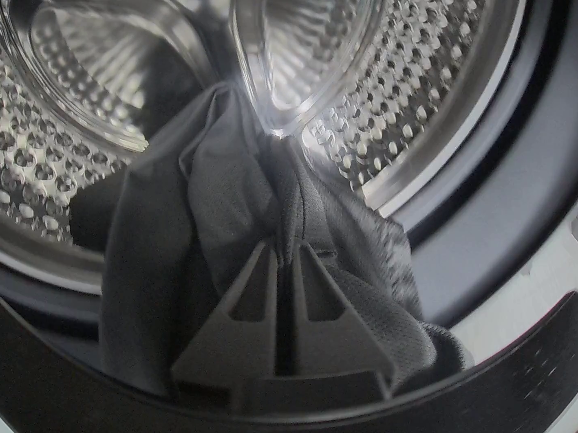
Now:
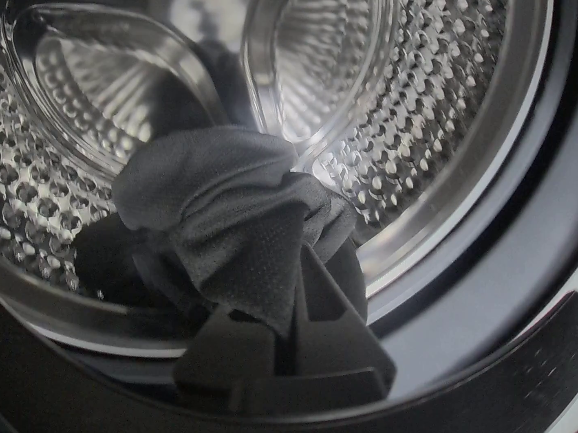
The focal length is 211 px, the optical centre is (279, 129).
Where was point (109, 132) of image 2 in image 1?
[103, 101]
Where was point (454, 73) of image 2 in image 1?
[441, 43]
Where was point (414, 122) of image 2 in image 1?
[400, 90]
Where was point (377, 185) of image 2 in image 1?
[363, 150]
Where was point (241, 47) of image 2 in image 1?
[229, 14]
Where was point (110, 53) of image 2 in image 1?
[104, 21]
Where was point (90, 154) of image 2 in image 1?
[84, 122]
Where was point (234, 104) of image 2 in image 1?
[225, 71]
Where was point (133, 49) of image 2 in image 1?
[127, 15]
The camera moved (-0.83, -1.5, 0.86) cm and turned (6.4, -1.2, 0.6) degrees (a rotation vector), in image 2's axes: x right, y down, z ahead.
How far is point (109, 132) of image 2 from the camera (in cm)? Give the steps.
In image 1: (103, 101)
Lens distortion: too large to triangulate
Depth ≈ 23.5 cm
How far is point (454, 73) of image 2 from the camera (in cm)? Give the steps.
In image 1: (441, 43)
Lens distortion: too large to triangulate
Depth ≈ 18.4 cm
